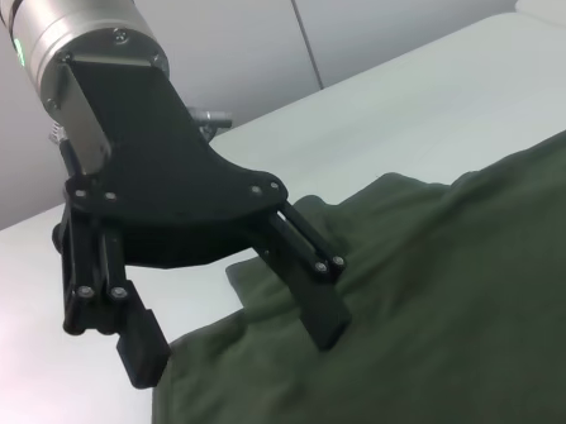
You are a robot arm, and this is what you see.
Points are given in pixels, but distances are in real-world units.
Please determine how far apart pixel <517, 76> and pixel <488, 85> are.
1.0 inches

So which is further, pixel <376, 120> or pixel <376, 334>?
Pixel <376, 120>

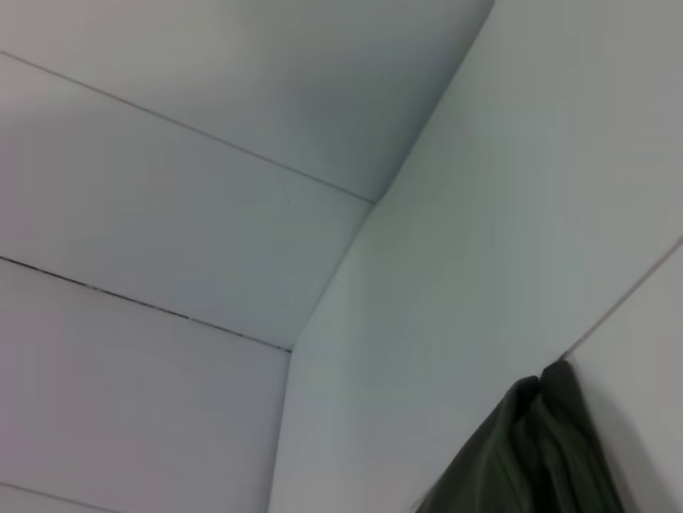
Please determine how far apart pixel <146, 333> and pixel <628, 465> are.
38.1 inches

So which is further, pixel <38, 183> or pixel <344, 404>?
Pixel <38, 183>

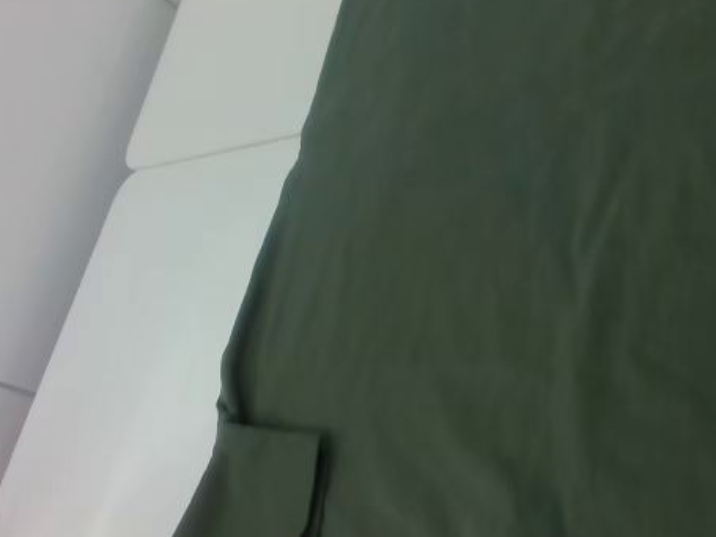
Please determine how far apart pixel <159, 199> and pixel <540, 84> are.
15.6 inches

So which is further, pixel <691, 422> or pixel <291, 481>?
Pixel <291, 481>

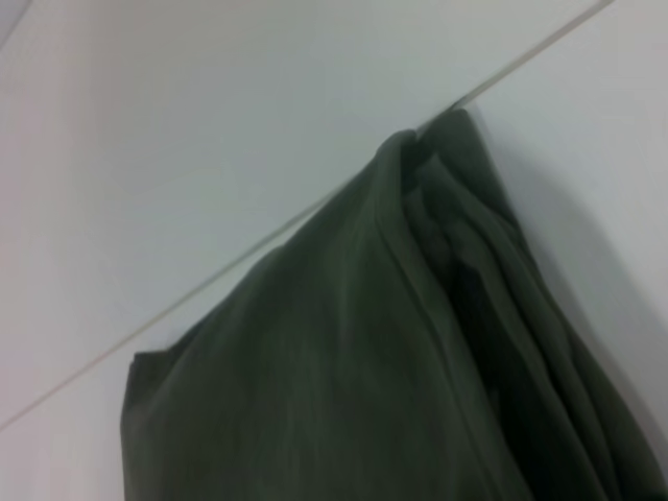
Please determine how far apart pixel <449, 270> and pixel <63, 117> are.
22.0 inches

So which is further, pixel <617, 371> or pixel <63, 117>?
Pixel <63, 117>

